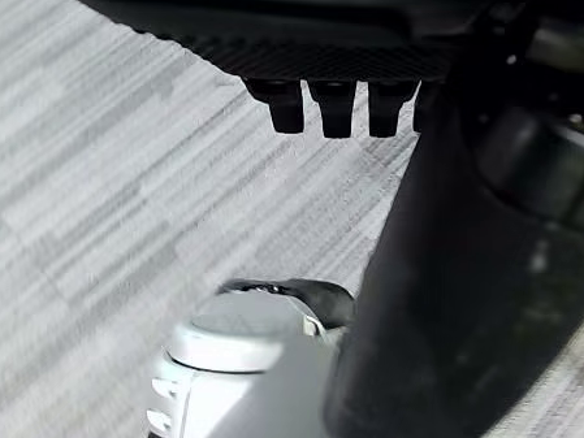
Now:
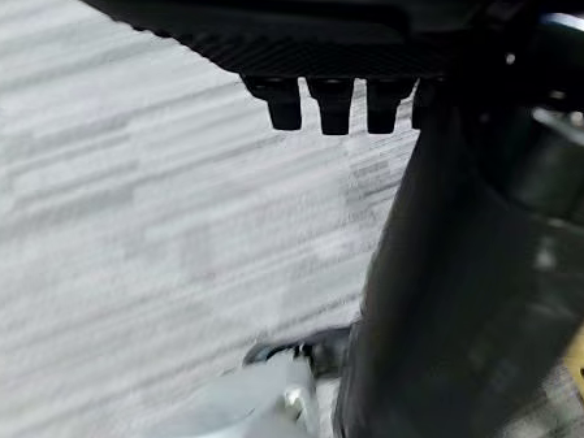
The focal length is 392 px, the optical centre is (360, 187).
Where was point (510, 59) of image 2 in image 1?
on the gripper
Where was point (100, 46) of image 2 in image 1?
[77, 127]
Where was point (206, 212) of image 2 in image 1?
[251, 240]
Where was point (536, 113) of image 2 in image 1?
on the gripper
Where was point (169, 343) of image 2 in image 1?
hidden
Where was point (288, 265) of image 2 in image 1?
[346, 257]
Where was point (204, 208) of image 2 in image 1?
[248, 237]
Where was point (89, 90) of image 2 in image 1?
[86, 173]
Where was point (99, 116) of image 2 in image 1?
[109, 193]
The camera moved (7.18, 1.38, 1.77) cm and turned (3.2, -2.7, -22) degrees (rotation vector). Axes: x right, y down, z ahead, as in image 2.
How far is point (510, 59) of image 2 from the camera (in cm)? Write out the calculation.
In image 1: it moves with the camera, so can't triangulate
Depth by eye ≈ 5.1 cm
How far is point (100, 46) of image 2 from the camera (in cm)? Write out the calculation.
In image 1: (77, 127)
Lens distortion: small
Without the rotation = (77, 127) rotated by (-3.2, 2.7, 22) degrees = (144, 57)
Parallax in x = 144 − 100 = 44 px
Pixels from centre = 144 − 360 = -216 px
Depth = (focal length × move right − pixels from centre × move ahead) / parallax = (392 × 7.18 − (-216) × 1.77) / 44 = (2814.56 − (-382.32)) / 44 = 3196.88 / 44 = 72.7 cm
